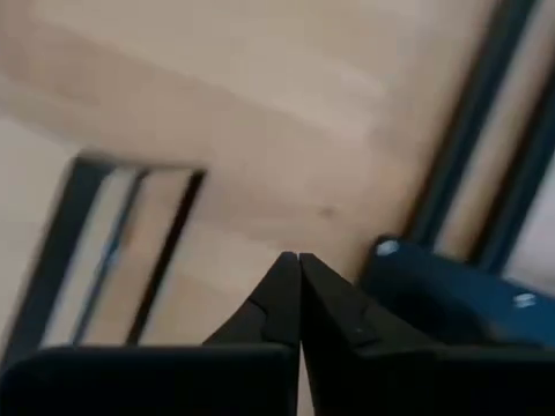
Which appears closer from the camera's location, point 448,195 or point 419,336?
point 419,336

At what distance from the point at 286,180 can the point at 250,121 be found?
0.168 feet

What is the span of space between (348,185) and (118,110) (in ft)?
0.592

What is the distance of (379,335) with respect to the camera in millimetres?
63

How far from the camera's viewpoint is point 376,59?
277mm

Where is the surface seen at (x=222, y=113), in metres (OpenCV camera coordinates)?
(-0.041, -0.070, 0.276)

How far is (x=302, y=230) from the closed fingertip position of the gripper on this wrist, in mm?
178

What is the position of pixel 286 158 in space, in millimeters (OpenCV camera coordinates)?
(6, -37, 281)

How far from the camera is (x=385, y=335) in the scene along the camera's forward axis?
0.206ft

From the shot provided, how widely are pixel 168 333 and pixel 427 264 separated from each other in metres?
0.201

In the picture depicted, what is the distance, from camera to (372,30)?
275mm

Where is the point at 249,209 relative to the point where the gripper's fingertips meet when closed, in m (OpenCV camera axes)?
(-0.028, -0.017, 0.174)

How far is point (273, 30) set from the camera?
272mm

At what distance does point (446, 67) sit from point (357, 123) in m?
0.077

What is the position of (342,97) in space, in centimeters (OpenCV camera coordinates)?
(4.8, -8.2, 27.9)

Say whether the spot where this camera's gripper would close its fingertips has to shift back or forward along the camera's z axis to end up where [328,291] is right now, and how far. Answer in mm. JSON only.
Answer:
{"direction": "back", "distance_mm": 29}

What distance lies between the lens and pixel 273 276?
0.087 m

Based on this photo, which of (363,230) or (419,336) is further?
(363,230)

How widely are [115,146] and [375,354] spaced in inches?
10.46

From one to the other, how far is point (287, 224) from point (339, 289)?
0.205 metres

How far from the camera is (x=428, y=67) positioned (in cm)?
27.9

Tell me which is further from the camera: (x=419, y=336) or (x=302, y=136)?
(x=302, y=136)

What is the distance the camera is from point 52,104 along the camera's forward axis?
270mm

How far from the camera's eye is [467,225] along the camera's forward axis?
282 mm

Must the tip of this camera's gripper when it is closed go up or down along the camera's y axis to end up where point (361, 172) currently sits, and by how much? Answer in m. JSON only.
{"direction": "up", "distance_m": 0.044}
